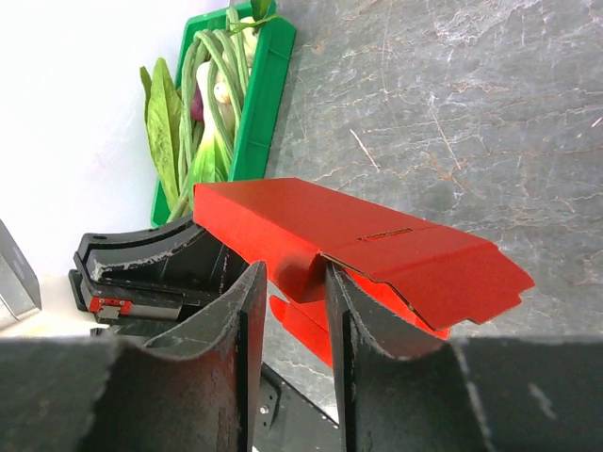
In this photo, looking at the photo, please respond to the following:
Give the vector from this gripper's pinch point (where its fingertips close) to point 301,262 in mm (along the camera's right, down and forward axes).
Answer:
(3, -5, -7)

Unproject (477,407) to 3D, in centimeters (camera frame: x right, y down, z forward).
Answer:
(1.7, 1.7, 3.4)

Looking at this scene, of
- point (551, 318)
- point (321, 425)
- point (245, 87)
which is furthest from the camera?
point (245, 87)

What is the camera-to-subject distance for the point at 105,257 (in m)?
0.197

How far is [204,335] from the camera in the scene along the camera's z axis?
80 mm

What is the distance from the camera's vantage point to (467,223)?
331 millimetres

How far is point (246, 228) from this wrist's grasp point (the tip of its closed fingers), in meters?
0.041

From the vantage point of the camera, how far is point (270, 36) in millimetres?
479

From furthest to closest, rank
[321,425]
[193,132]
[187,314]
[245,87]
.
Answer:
[193,132] > [245,87] > [321,425] > [187,314]

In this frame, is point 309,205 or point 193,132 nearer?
point 309,205

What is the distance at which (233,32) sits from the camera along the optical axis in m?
0.451

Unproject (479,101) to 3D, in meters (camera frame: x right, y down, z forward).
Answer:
(0.162, -0.113, 0.331)

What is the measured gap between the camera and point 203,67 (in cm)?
50.7

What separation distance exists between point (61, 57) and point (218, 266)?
53.0 cm

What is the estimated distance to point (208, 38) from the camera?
497 millimetres

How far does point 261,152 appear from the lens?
52.5 cm

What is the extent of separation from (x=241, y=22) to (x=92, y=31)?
27.4cm

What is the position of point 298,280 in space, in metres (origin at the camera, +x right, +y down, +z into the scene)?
(-0.001, 0.021, 0.143)

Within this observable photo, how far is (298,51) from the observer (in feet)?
1.675

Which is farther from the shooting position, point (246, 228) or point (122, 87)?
point (122, 87)

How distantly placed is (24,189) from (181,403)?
26.41 inches

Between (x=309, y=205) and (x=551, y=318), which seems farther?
(x=551, y=318)

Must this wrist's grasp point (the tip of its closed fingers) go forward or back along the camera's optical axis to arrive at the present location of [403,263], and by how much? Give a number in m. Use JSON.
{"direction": "back", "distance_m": 0.019}

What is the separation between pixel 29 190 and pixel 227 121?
346 millimetres

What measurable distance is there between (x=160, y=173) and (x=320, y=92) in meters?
0.316

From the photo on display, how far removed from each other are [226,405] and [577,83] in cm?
34.0

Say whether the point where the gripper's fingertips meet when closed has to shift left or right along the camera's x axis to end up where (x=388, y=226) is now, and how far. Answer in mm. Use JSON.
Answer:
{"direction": "right", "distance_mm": 43}
